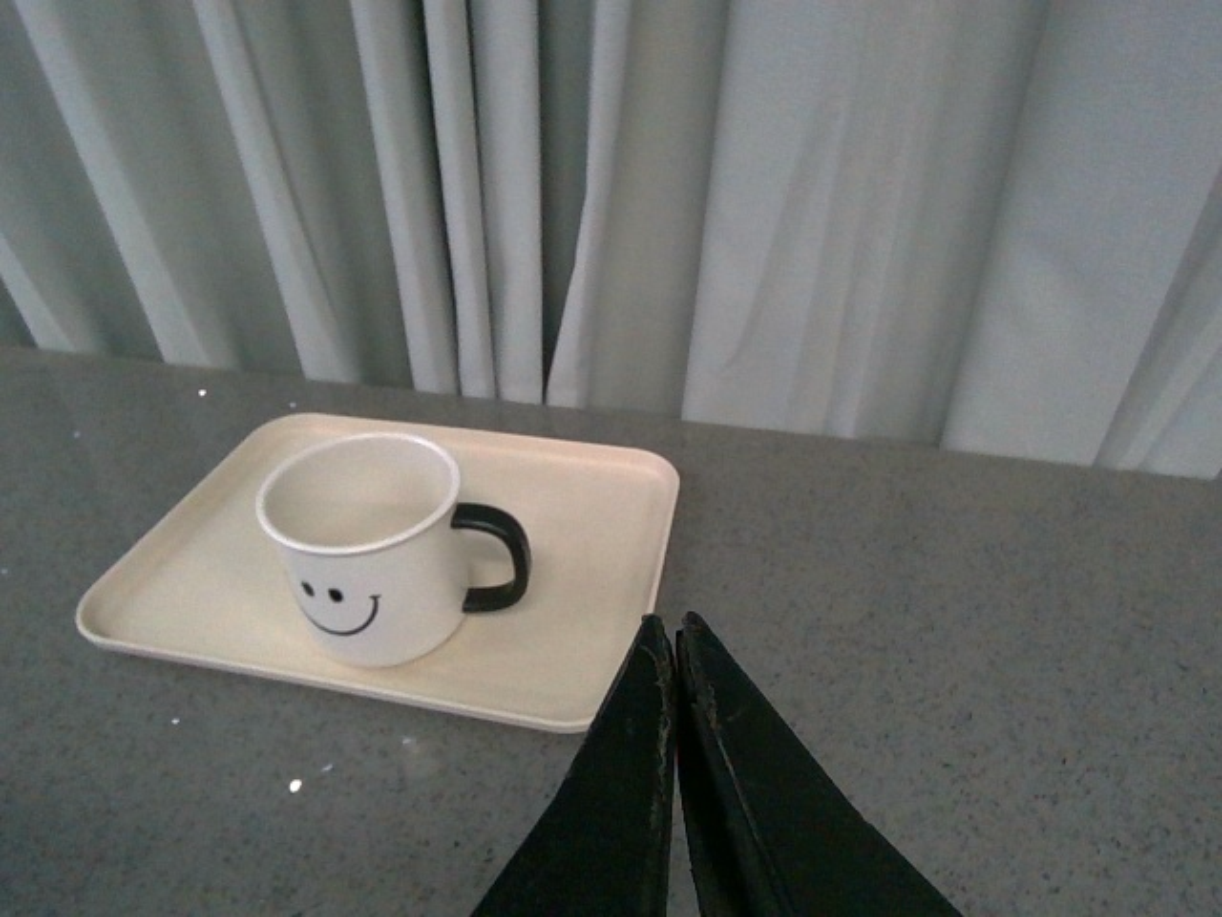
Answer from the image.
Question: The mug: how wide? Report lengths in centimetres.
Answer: Approximately 8.7 centimeters.

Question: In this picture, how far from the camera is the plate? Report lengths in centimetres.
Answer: Approximately 42.7 centimeters.

